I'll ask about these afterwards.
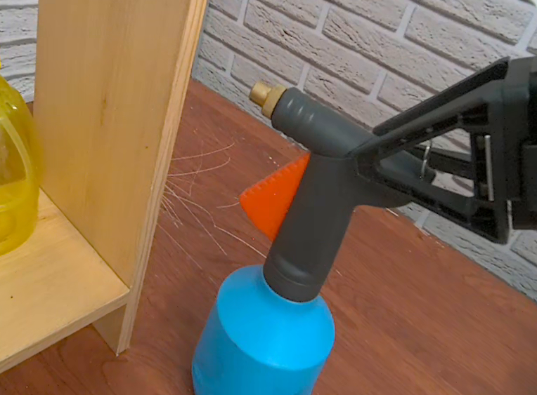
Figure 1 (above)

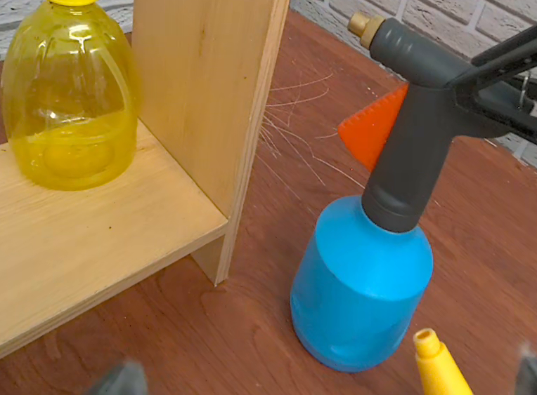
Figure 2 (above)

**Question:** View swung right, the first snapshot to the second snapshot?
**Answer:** no

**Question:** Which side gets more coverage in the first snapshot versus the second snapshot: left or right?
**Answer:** right

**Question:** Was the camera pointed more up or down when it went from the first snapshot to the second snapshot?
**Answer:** down

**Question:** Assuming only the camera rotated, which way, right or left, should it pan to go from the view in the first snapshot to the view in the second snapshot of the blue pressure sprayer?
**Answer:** left

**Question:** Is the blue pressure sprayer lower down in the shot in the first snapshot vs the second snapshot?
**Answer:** yes

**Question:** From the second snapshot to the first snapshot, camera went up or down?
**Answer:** up

